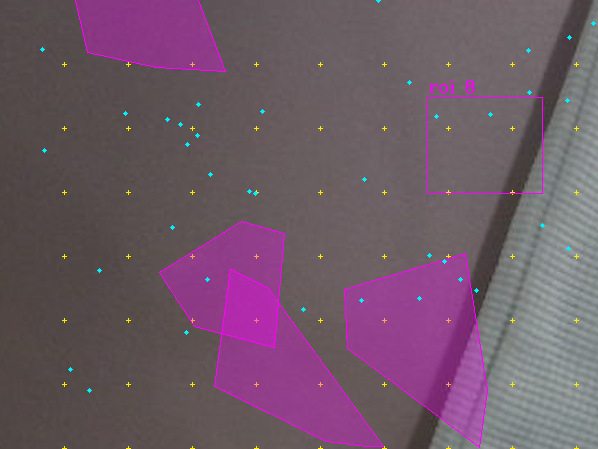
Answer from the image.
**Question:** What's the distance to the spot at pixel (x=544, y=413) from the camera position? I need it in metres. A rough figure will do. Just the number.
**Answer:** 0.17

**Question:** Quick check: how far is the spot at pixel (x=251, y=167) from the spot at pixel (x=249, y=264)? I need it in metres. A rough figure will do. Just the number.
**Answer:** 0.02

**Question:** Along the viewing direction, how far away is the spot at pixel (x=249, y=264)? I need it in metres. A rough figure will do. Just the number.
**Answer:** 0.16

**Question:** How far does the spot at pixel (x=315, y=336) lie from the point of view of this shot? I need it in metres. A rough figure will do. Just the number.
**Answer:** 0.16

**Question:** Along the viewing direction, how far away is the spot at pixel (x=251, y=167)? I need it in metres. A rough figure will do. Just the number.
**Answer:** 0.16

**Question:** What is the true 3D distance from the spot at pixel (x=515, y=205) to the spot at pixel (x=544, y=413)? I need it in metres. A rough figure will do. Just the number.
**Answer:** 0.05

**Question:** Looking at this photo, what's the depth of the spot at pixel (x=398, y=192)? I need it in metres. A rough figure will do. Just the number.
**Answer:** 0.16

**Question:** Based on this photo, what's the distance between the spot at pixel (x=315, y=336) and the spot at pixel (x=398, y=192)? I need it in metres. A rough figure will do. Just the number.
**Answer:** 0.04

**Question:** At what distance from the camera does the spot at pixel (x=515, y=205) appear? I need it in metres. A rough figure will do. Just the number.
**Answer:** 0.17

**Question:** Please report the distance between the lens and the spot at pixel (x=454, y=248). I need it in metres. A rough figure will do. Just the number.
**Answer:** 0.16

